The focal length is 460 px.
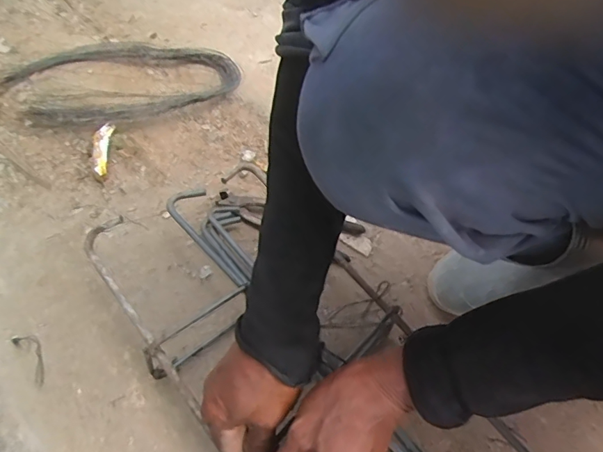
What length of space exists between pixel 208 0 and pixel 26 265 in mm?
737

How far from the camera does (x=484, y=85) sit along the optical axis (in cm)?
19.8

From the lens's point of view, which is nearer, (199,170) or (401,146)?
(401,146)

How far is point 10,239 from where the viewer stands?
0.63m

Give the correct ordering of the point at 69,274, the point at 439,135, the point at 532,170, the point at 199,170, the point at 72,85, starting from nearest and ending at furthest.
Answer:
the point at 439,135 < the point at 532,170 < the point at 69,274 < the point at 199,170 < the point at 72,85

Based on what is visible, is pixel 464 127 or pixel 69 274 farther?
pixel 69 274

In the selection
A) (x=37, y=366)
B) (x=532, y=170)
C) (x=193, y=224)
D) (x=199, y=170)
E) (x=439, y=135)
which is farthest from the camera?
(x=199, y=170)

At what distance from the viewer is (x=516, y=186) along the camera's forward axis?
21.7 centimetres

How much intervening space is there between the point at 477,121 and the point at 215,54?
2.632ft

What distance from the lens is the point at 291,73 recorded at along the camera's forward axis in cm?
34.6

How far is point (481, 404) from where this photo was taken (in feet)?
0.97

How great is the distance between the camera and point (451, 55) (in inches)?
7.73

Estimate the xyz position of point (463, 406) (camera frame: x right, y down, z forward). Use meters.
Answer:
(0.107, 0.119, 0.297)

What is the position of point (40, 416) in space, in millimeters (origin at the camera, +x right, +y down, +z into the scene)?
(-262, 191, 475)

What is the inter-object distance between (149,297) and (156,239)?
0.09 metres

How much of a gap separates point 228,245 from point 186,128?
29.7cm

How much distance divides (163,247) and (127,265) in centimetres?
4.9

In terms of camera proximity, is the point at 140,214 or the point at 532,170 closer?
the point at 532,170

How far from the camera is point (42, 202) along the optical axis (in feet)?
2.21

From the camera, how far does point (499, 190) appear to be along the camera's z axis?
21.5cm

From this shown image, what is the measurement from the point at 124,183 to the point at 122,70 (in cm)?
30.3

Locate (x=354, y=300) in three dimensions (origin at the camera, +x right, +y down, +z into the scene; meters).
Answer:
(0.066, 0.092, 0.565)

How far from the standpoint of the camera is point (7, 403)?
48.3cm
